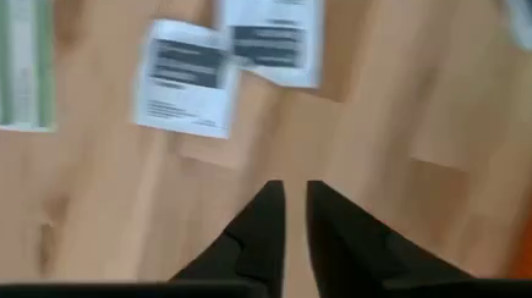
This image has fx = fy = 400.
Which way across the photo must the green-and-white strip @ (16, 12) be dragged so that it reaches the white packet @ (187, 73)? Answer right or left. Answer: Right.
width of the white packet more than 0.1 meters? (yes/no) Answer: No.
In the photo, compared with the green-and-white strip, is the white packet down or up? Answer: Down.
